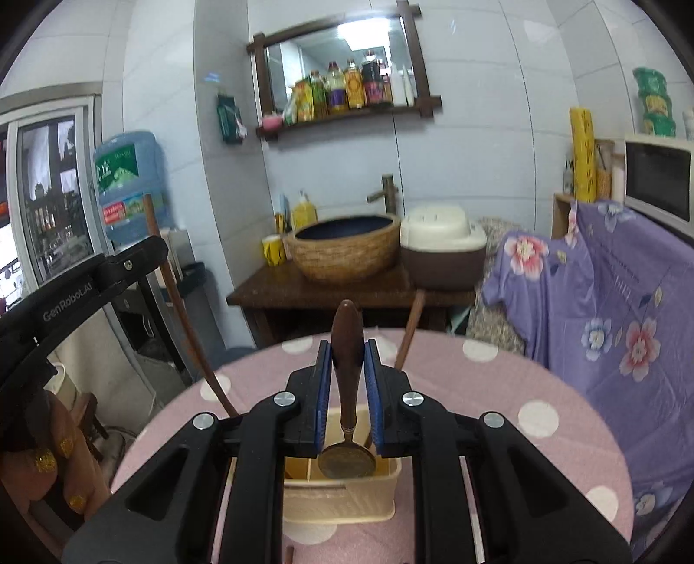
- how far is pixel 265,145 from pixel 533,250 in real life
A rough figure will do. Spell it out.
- One hundred twelve centimetres.
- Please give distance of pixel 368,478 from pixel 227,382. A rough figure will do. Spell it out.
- Forty-one centimetres.
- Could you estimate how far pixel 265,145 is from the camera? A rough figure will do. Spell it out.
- One hundred six centimetres.
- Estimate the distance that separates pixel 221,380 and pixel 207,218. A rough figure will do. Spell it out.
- Fifty-nine centimetres.
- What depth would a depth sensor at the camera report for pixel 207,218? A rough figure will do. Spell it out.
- Eighty-two centimetres.
